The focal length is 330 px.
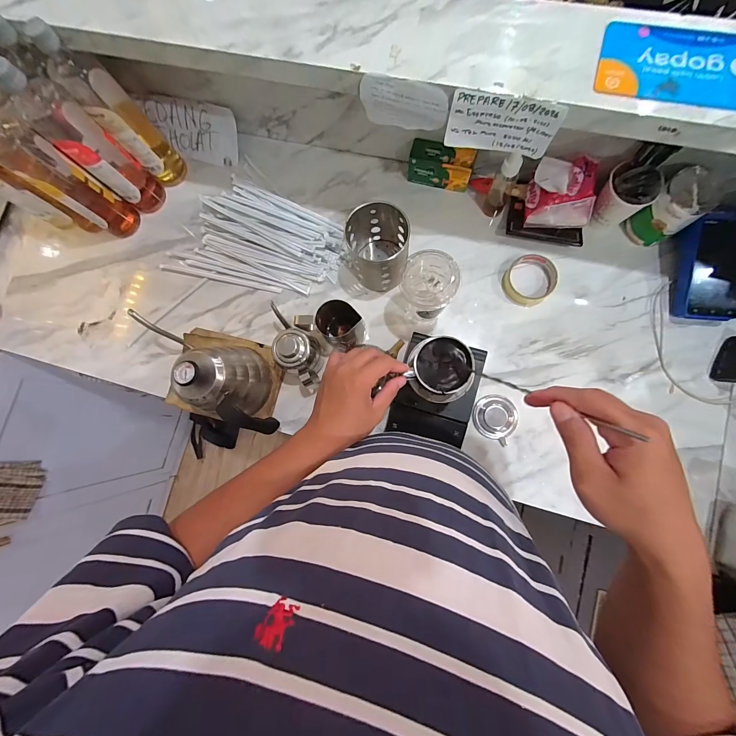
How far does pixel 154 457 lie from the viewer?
49.64 inches

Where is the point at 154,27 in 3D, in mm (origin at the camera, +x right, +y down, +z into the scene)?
(-279, -443, 429)

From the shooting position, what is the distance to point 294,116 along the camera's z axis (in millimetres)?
615

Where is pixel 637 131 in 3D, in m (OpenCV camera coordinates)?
(0.304, -0.266, 0.371)

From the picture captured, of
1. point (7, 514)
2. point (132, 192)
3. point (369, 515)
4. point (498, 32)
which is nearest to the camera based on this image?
point (369, 515)

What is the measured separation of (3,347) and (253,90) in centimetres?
71.3

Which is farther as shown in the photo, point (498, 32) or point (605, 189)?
point (605, 189)

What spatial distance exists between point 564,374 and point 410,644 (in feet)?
1.720

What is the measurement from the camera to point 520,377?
1.870 ft

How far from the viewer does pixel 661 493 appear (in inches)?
8.93

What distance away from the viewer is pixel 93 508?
104.7 cm

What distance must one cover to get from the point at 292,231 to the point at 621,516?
61.5cm

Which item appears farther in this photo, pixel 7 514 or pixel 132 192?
pixel 7 514

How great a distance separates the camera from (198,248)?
659 millimetres

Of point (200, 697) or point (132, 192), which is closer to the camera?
point (200, 697)

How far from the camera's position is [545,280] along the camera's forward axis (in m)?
0.584

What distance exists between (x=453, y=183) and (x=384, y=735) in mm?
695

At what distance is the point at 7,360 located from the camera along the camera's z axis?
716 mm

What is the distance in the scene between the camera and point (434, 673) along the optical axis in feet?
0.522

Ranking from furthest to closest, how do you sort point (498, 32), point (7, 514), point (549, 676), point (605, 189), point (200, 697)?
point (7, 514) → point (605, 189) → point (498, 32) → point (549, 676) → point (200, 697)

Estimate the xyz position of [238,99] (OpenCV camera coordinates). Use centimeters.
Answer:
(-23.8, -49.4, 60.6)

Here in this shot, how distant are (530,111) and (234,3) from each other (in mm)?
398

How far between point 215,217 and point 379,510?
633 millimetres
